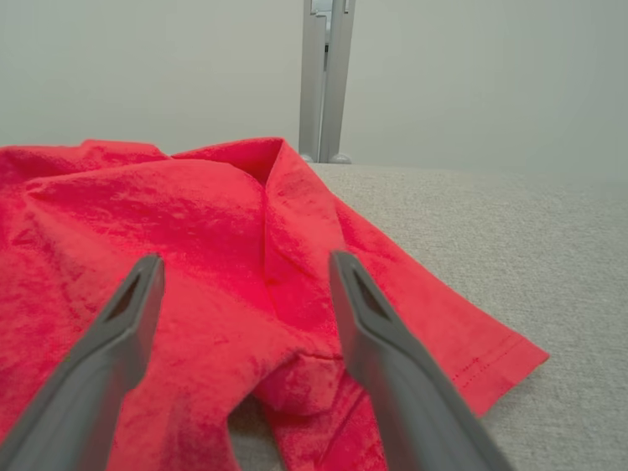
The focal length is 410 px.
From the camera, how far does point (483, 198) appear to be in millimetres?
387

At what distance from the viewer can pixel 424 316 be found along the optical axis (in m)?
0.224

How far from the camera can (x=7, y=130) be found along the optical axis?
2.445ft

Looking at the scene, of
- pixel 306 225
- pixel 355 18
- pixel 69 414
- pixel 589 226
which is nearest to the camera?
pixel 69 414

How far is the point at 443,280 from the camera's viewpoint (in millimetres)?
279

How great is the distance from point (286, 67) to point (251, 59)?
6.0cm

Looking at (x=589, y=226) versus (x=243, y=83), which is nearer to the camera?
(x=589, y=226)

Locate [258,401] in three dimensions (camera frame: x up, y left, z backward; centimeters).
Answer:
(-7.8, 2.6, -19.2)

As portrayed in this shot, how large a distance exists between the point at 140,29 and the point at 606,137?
77.5cm

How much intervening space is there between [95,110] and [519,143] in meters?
0.752

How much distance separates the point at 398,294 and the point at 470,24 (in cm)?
57.3

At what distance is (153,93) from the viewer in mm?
705

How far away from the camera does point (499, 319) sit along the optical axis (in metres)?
0.255

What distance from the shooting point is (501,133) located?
74.3 centimetres

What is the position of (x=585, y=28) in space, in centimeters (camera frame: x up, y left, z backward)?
(29.6, -38.3, -65.5)

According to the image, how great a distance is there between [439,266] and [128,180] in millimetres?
204

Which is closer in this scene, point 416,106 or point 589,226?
point 589,226

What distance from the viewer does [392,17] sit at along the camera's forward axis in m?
0.650

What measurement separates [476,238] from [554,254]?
0.049 metres

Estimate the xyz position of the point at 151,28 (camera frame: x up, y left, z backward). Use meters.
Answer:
(0.348, 0.269, -0.647)

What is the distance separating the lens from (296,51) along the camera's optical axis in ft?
2.197

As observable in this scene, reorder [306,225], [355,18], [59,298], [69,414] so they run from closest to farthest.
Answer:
[69,414]
[59,298]
[306,225]
[355,18]

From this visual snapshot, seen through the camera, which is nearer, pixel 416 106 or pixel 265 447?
pixel 265 447
